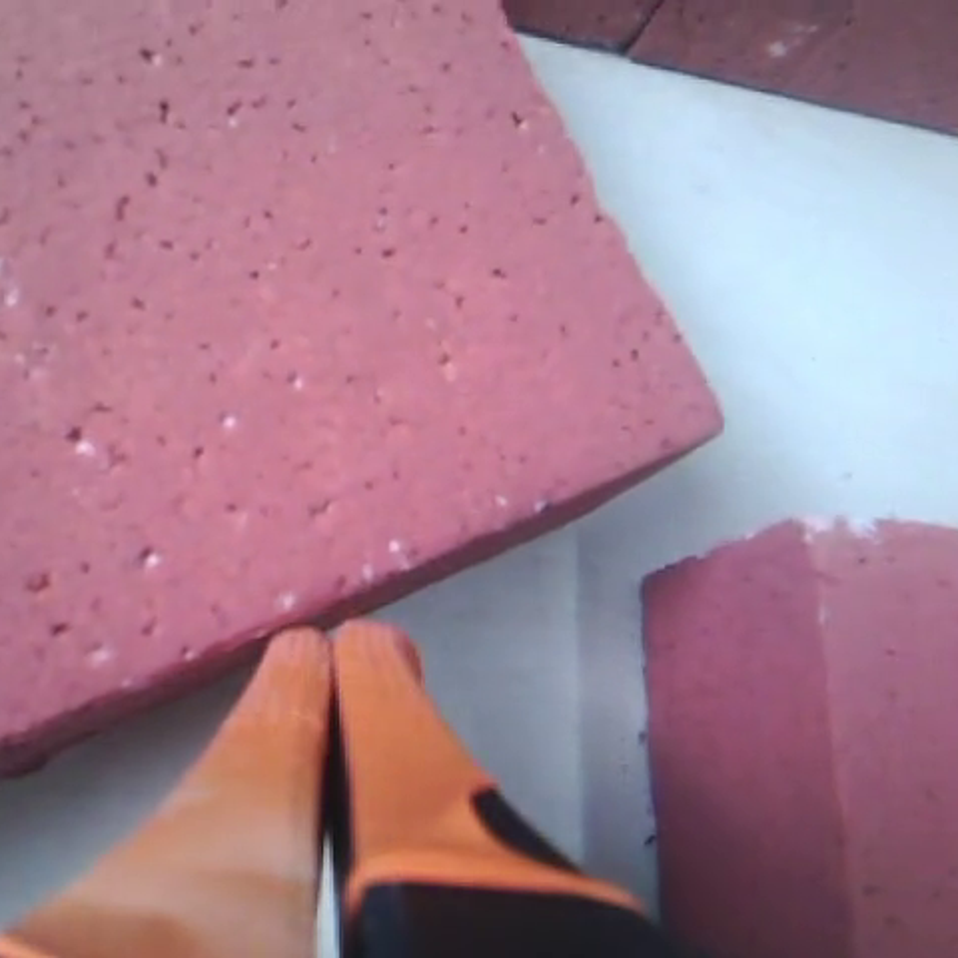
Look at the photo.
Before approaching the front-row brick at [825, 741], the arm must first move 6.3 cm to the right and 1.0 cm down.
